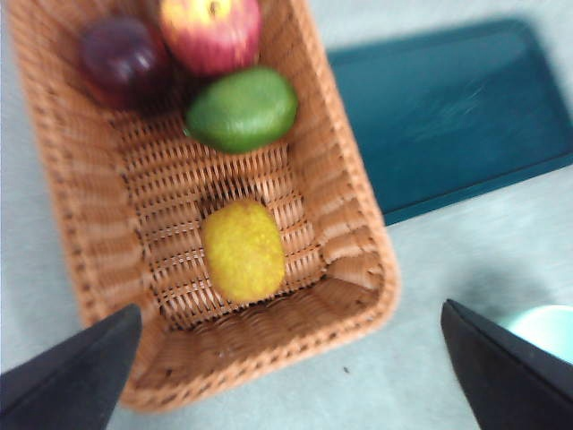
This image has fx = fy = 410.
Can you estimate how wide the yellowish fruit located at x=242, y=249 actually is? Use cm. 5.3 centimeters.
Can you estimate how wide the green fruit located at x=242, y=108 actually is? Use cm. 5.4 centimeters.
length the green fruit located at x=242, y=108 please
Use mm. 81 millimeters.
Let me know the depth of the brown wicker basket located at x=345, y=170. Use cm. 28.4 centimeters.
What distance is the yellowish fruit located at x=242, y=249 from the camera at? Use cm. 26.4 centimeters.
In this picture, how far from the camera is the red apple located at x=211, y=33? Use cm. 26.7 centimeters.
